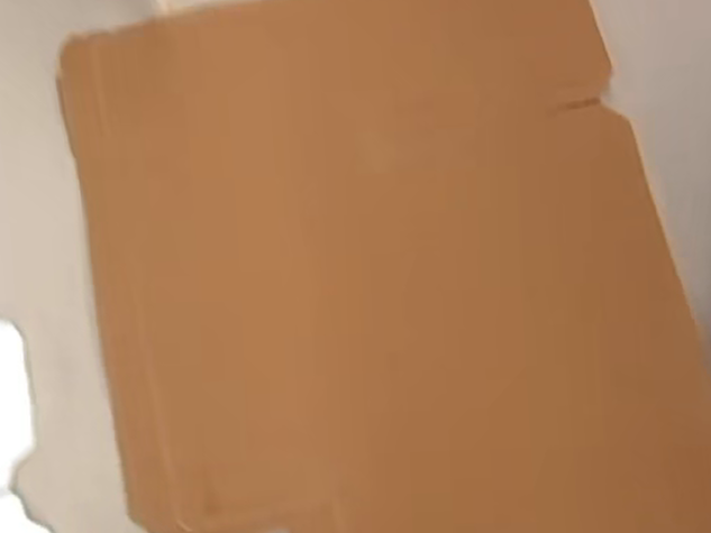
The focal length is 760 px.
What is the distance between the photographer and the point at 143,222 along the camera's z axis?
0.291 metres

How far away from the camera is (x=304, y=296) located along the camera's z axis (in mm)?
281

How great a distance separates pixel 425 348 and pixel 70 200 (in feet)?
0.477

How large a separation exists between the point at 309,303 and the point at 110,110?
4.22 inches

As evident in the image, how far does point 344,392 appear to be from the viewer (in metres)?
0.271

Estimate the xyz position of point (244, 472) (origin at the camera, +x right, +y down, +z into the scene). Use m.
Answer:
(-0.038, 0.072, 0.266)

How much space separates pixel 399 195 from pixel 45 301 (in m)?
0.134

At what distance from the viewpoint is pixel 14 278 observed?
0.286m

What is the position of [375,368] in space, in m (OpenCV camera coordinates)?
(0.008, 0.037, 0.273)

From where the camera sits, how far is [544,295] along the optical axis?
274mm

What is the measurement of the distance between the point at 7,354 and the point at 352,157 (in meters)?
0.142

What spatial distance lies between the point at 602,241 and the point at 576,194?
0.020 meters

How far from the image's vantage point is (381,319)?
0.914 feet

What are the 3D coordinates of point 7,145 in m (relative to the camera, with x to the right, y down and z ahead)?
(-0.132, -0.046, 0.304)

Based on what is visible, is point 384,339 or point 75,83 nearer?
point 384,339

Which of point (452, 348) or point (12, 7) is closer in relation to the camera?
point (452, 348)

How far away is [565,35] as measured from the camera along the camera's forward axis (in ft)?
0.951

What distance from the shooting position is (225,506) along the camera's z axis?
0.865 ft

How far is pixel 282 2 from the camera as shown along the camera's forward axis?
0.990 feet

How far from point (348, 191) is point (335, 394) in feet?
0.246

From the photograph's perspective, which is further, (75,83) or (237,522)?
(75,83)
